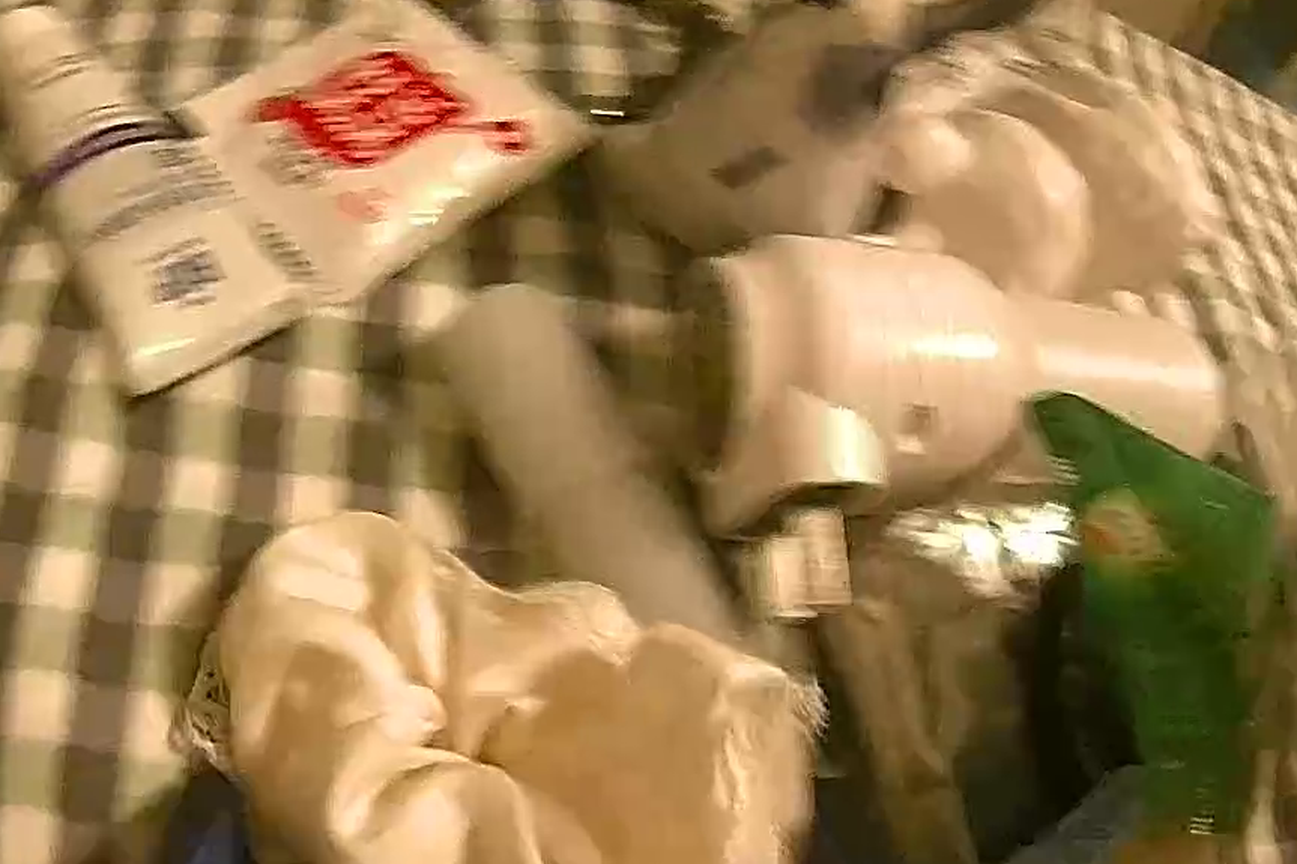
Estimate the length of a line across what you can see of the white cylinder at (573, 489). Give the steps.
Physical size ≈ 2.2 cm
Endpoints: (516, 523), (643, 448)
Apparent size = √((643 - 516)² + (523 - 448)²) = 147 px
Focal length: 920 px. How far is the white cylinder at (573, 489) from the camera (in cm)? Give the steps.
Depth = focal length × physical size / apparent size = 920 × 2.2 / 147 = 13.8 cm
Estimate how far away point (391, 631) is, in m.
0.111
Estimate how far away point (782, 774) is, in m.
0.093
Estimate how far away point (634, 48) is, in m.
0.187
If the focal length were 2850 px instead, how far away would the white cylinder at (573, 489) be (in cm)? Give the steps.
Depth = focal length × physical size / apparent size = 2850 × 2.2 / 147 = 42.7 cm
